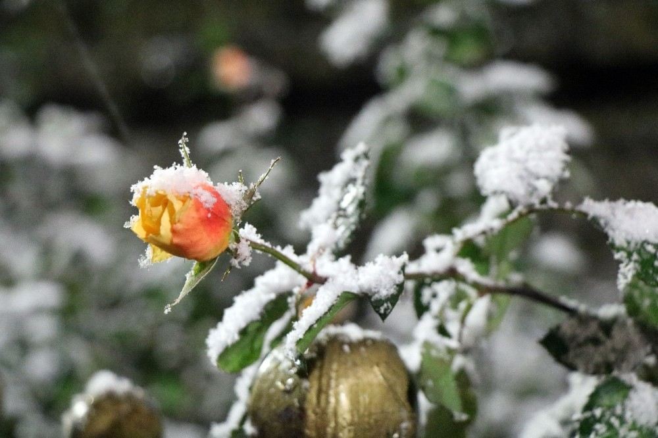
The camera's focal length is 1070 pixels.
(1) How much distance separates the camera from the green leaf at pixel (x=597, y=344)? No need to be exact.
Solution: 446 millimeters
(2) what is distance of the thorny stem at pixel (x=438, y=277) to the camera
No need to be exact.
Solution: 433 millimeters
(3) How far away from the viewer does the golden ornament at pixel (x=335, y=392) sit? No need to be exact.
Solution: 396 millimeters
